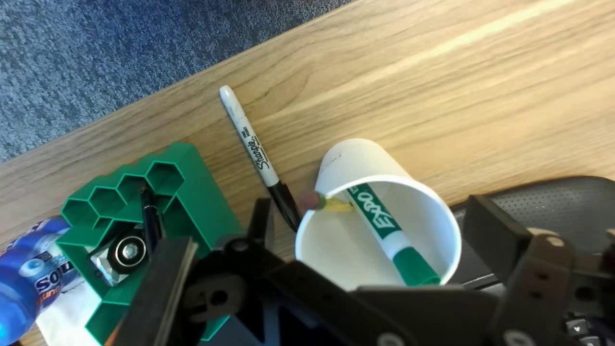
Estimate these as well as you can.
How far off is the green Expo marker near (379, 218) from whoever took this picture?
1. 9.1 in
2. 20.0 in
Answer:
1. 9.1 in
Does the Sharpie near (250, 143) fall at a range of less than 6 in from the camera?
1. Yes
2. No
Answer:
2. No
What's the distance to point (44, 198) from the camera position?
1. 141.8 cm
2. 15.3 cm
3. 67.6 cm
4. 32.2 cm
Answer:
4. 32.2 cm
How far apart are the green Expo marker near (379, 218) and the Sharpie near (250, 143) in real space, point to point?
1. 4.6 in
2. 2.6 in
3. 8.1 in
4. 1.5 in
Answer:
1. 4.6 in
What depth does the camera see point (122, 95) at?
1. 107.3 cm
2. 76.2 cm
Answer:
1. 107.3 cm
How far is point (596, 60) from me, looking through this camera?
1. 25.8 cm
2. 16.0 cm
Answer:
1. 25.8 cm
